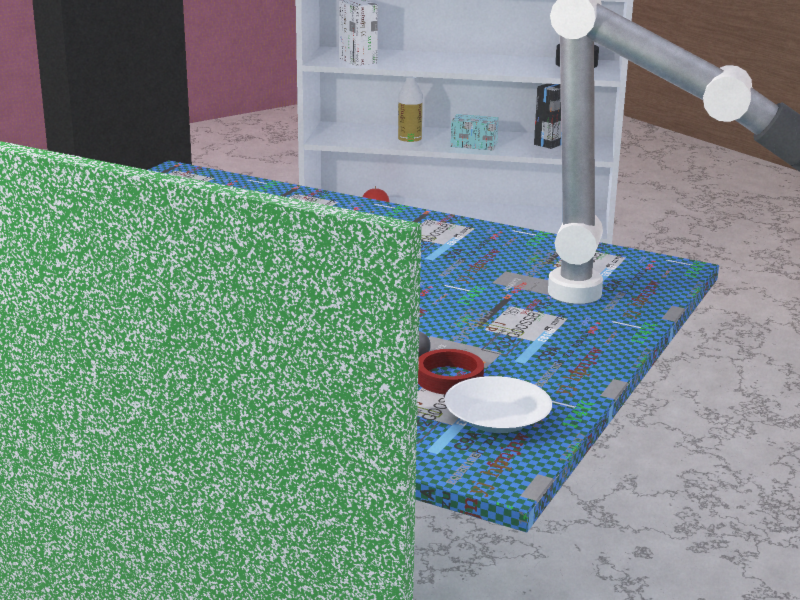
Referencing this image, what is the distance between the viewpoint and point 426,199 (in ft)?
12.371

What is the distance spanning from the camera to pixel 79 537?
1360 millimetres

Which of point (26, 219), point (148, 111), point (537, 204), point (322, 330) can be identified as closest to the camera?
point (322, 330)

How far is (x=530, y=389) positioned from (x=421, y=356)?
17.1cm

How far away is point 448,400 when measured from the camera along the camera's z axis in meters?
1.705

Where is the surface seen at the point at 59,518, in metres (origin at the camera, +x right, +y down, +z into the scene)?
(-0.361, 0.232, 1.364)

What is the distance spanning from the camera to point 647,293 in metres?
2.093

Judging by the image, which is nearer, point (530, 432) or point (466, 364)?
point (530, 432)

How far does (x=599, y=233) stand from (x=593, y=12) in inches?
14.08

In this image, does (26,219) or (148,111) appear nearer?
(26,219)

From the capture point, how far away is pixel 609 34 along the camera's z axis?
1876 millimetres

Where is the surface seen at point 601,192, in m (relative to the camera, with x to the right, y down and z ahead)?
(0.578, -0.308, 3.689)

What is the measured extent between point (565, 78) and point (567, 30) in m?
0.077

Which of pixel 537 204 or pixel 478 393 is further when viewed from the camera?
pixel 537 204

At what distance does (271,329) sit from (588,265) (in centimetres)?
100.1

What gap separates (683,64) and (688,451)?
1298mm

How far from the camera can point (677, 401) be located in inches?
123.95

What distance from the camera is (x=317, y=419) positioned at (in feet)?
3.762

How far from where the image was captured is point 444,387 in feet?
5.782

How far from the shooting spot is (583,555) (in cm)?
255.7

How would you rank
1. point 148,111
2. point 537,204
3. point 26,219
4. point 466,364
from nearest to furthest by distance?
point 26,219
point 466,364
point 148,111
point 537,204

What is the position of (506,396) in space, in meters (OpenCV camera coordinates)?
(0.145, 0.131, 1.748)

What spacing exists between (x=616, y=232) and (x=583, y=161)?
2268 millimetres
